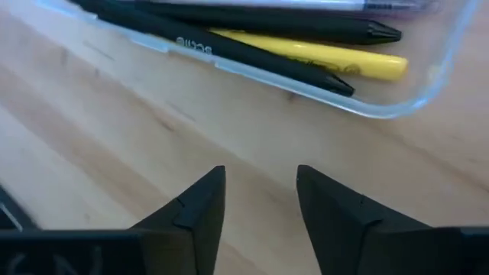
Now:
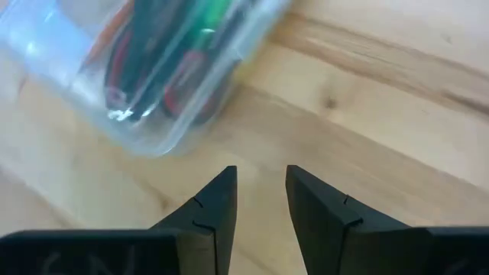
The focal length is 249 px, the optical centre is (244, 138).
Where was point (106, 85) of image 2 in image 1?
out of view
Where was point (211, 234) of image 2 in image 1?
on the gripper
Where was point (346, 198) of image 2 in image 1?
on the gripper
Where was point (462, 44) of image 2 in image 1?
out of view
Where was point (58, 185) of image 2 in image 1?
[153, 80]
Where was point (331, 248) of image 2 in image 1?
on the gripper
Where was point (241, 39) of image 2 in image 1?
out of view
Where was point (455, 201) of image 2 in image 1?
out of view
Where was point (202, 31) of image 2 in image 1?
out of view
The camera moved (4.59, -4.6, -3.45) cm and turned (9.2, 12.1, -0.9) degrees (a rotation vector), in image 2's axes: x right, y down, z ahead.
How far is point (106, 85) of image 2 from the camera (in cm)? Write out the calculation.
In image 1: out of view, so can't triangulate
Estimated depth ≈ 17.9 cm
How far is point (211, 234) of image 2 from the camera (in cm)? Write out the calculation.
In image 1: it moves with the camera, so can't triangulate
Estimated depth ≈ 5.4 cm
